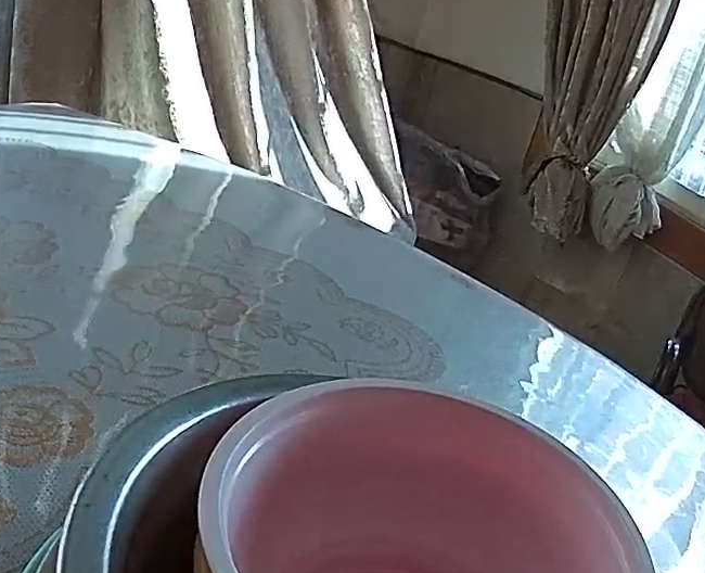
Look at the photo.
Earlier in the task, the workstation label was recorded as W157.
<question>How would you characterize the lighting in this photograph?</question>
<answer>The lighting is uneven, with bright sunlight creating overexposed patches against darker, shadowed areas.</answer>
<question>So how far away from us is the surface at (689, 263) in this picture? (Unit: cm) No need to be exact. Tell me briefly.</question>
<answer>209 cm.</answer>
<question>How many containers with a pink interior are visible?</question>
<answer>One container</answer>
<question>What's the range from the camera to the bowls at (424, 571)? (Unit: cm) No need to be exact. Tell me briefly.</question>
<answer>The camera is 18 cm from the bowls at (424, 571).</answer>
<question>Between the surface at (438, 121) and the surface at (149, 33), what's closest to the camera? Tell me briefly.</question>
<answer>The surface at (149, 33).</answer>
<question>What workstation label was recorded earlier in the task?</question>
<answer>The recorded workstation label was W157.</answer>
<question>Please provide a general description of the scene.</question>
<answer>A table with a pale floral covering fills much of the view, with nested bowl-like containers in the foreground, the uppermost having a pink interior. Behind the table are draped fabric, a tiled floor and gathered curtains beside a bright window.</answer>
